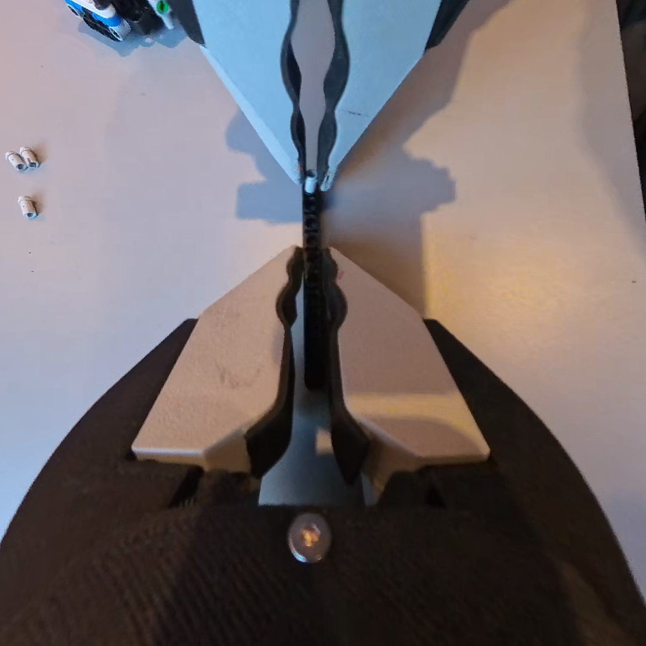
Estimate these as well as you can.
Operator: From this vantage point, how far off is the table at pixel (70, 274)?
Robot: about 16.1 centimeters
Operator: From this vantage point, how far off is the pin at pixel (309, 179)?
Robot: about 14.2 centimeters
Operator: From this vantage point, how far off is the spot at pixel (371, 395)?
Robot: about 7.7 centimeters
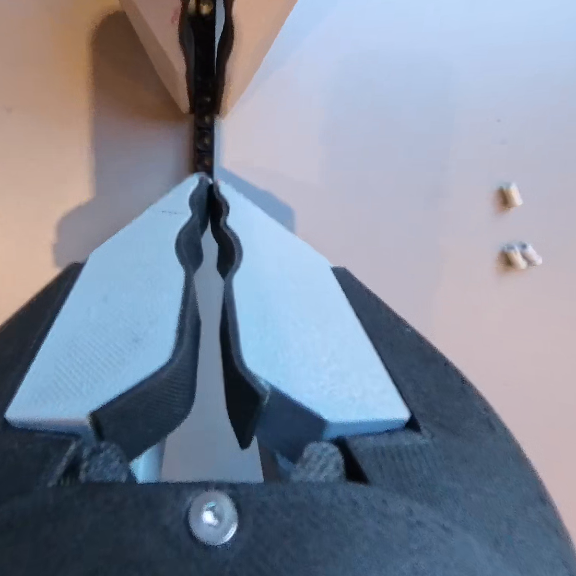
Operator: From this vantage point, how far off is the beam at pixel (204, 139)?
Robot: about 14.8 centimeters
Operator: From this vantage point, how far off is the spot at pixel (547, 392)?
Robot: about 23.0 centimeters
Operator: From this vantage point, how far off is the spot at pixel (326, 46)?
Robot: about 15.9 centimeters
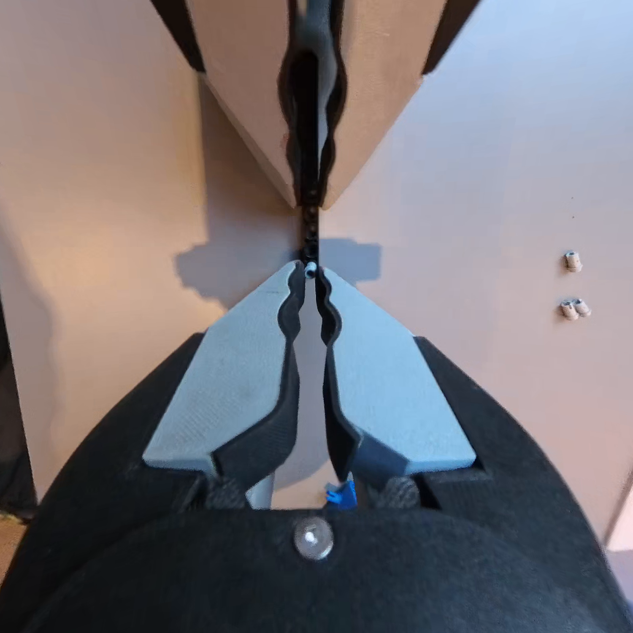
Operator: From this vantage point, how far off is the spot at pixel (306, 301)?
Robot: about 16.6 centimeters
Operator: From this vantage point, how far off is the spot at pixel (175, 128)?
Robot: about 13.5 centimeters
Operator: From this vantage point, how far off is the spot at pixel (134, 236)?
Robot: about 14.6 centimeters
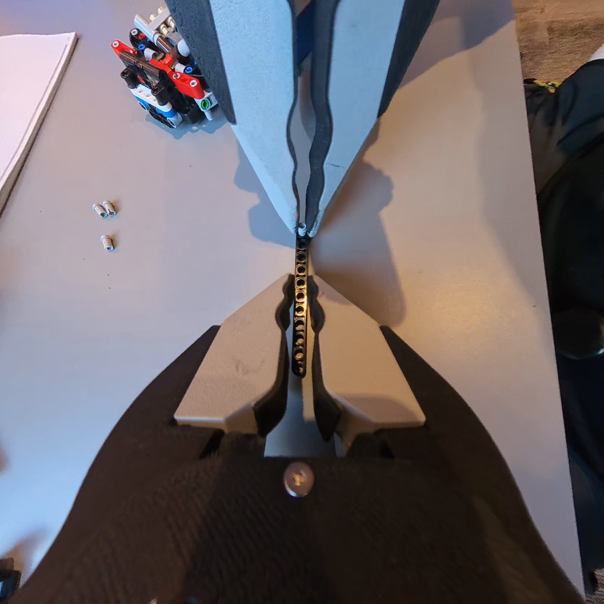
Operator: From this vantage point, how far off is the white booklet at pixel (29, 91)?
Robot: about 21.8 centimeters
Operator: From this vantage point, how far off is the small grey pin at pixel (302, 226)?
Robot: about 15.1 centimeters
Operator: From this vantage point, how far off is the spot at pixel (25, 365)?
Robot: about 16.1 centimeters
